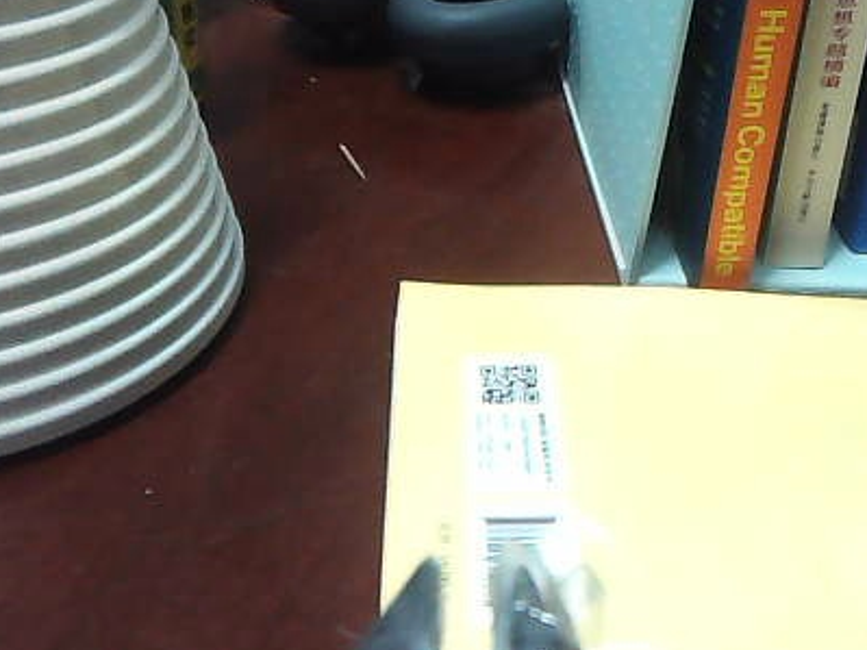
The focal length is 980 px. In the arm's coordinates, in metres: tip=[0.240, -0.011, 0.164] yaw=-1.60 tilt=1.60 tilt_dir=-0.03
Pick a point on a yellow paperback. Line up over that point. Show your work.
Yellow paperback: at (787, 492)
Spot straight below the gripper: below the image
Gap right in the image ≈ 0.070 m
Gap up in the image ≈ 0.126 m
Image right, in the arm's axes = (cos(yaw), sin(yaw)) = (cos(-1.60), sin(-1.60)) = (-0.029, -1.000)
Image up, in the arm's axes = (-sin(yaw), cos(yaw)) = (1.000, -0.029)
Move = gap right · image right + gap up · image up = 0.070 · (-0.029, -1.000) + 0.126 · (1.000, -0.029) = (0.124, -0.074) m
Goal = tip + move = (0.240, -0.011) + (0.124, -0.074) = (0.364, -0.085) m
Distance to move = √(0.124² + (-0.074)²) = 0.144 m
Lined up already (within 0.02 m)? 0.144 ≥ 0.02, so no
